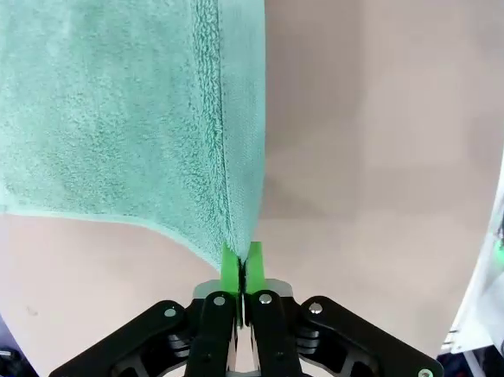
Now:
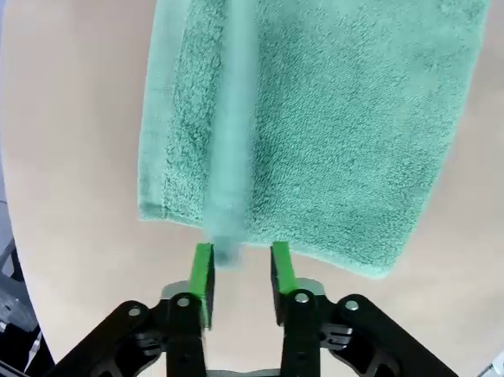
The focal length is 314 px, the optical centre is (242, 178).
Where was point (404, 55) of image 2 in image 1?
[59, 66]
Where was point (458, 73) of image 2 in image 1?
[97, 52]
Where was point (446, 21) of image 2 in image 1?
[77, 24]
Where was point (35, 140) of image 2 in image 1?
out of view
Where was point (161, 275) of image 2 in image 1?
[24, 253]
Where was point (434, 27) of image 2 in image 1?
[70, 34]
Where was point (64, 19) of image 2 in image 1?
out of view
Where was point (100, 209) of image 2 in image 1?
out of view
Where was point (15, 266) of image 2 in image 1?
hidden
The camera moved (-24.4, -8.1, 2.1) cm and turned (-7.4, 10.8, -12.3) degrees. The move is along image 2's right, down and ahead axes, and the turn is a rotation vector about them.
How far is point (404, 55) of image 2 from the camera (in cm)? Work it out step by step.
Same point in image 1: (59, 66)
Lens distortion: too large to triangulate
Depth ≈ 14.5 cm
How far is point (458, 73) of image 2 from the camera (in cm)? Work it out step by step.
Same point in image 1: (97, 52)
Lens distortion: too large to triangulate
Depth ≈ 14.6 cm
